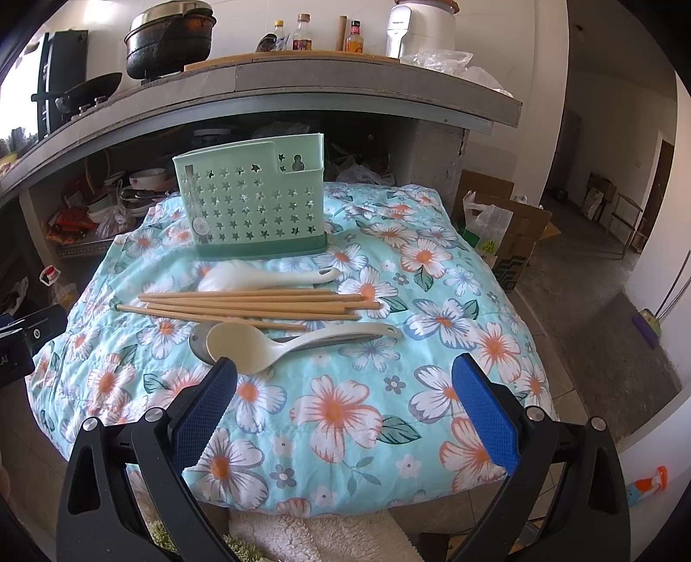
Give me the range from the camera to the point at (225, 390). 9.6cm
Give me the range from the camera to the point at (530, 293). 113.5cm
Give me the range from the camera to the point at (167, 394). 17.4cm
